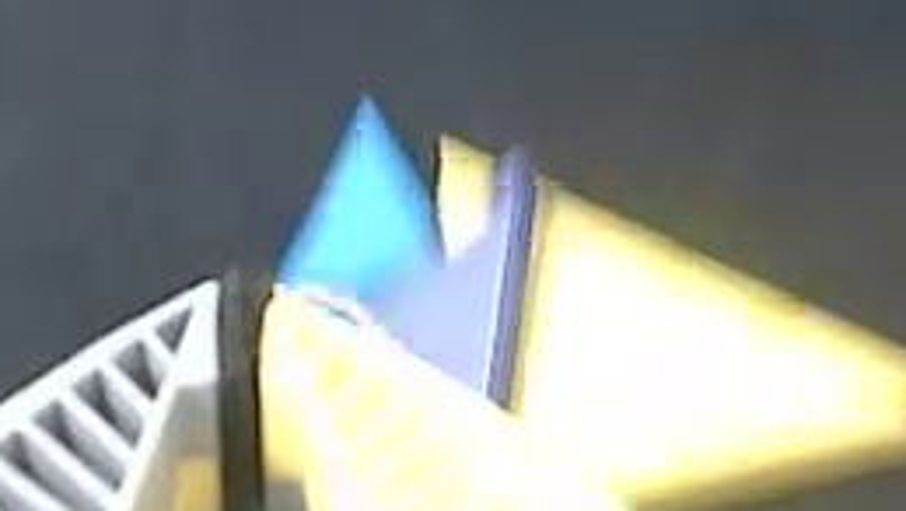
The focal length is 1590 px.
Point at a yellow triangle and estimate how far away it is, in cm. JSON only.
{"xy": [694, 386], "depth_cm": 26.6}
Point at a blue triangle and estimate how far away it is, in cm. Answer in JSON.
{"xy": [369, 229], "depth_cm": 29.8}
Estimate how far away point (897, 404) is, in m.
0.258
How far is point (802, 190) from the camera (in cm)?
29.0
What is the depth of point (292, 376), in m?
0.114
